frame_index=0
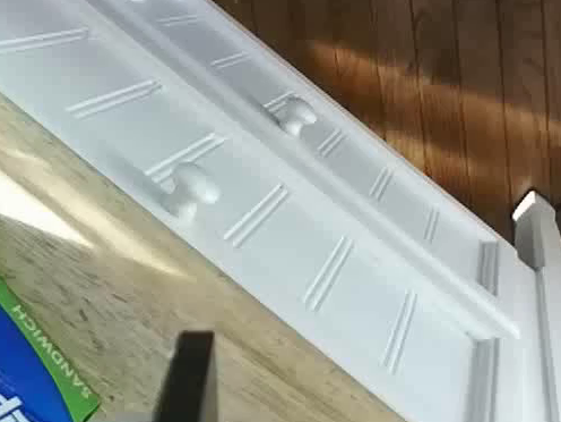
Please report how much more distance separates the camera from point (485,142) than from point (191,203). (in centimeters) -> roughly 85.2cm
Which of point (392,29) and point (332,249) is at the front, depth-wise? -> point (332,249)
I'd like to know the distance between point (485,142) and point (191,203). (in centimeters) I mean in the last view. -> roughly 92.7cm
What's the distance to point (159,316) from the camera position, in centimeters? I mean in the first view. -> roughly 37.0cm
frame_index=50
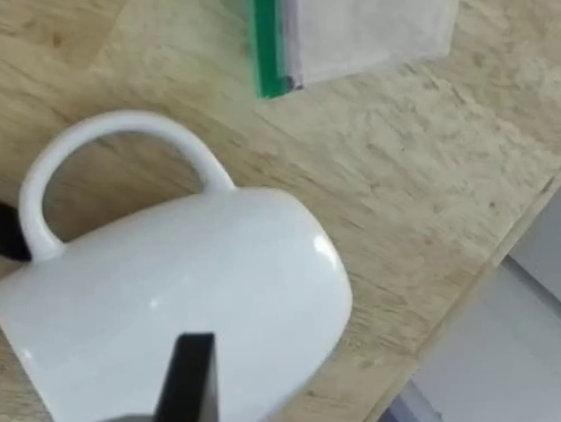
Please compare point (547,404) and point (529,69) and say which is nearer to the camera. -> point (529,69)
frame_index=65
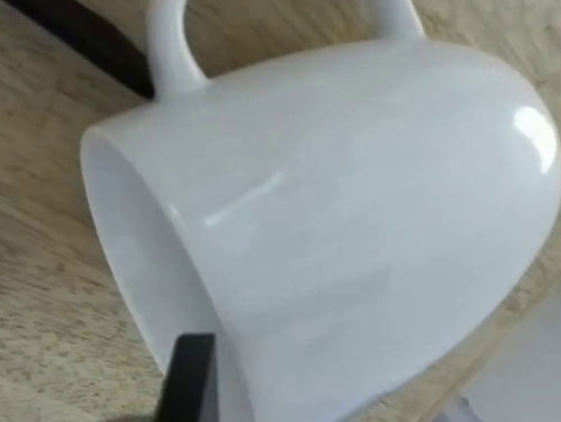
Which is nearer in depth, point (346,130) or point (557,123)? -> point (346,130)
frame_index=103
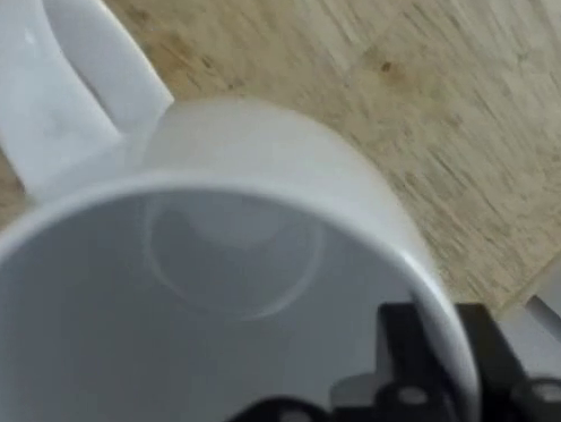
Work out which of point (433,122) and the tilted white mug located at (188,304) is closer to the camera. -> the tilted white mug located at (188,304)
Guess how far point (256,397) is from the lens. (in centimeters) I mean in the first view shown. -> roughly 36.8cm
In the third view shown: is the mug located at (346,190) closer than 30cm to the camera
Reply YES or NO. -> YES
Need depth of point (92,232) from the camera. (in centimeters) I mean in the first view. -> roughly 36.8cm
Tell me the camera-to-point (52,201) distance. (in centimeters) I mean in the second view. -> roughly 30.7cm
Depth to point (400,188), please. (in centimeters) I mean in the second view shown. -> roughly 36.8cm
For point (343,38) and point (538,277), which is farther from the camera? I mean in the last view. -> point (538,277)
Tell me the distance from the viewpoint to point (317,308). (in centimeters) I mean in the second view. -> roughly 28.5cm
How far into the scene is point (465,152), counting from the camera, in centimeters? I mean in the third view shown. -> roughly 18.8cm
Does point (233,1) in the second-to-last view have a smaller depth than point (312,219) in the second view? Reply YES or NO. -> YES
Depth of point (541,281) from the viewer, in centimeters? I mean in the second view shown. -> roughly 75.1cm
